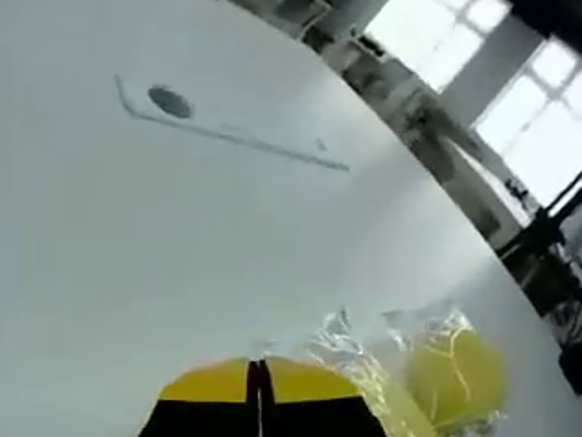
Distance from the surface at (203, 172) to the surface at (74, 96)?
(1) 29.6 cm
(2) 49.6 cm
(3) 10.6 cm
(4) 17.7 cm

3

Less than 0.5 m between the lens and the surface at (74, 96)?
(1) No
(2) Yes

2

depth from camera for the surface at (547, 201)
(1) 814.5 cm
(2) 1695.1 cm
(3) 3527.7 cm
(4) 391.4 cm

4

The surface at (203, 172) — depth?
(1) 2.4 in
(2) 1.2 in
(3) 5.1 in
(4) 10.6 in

4

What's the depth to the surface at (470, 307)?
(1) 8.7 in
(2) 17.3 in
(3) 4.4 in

2

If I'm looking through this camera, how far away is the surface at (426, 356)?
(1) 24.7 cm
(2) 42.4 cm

1

